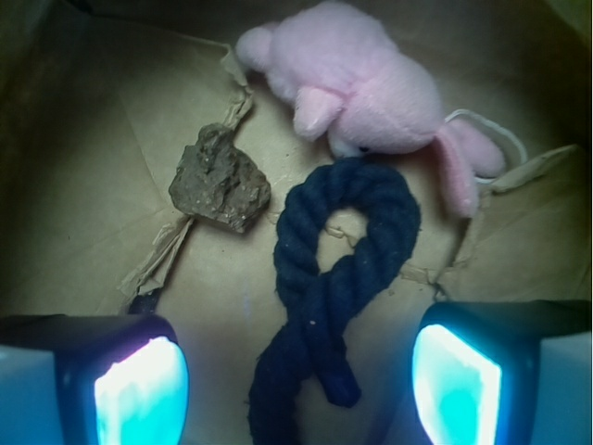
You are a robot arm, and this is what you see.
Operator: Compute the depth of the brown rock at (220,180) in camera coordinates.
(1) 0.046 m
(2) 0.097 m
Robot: (2) 0.097 m
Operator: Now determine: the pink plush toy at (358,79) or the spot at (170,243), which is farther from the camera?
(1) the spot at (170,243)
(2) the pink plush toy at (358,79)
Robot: (1) the spot at (170,243)
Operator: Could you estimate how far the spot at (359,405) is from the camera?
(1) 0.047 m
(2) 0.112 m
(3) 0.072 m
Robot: (2) 0.112 m
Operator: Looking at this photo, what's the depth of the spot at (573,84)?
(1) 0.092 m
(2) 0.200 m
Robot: (1) 0.092 m
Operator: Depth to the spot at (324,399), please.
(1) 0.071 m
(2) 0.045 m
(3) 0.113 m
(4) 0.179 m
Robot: (3) 0.113 m
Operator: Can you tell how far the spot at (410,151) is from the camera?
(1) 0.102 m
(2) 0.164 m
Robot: (1) 0.102 m
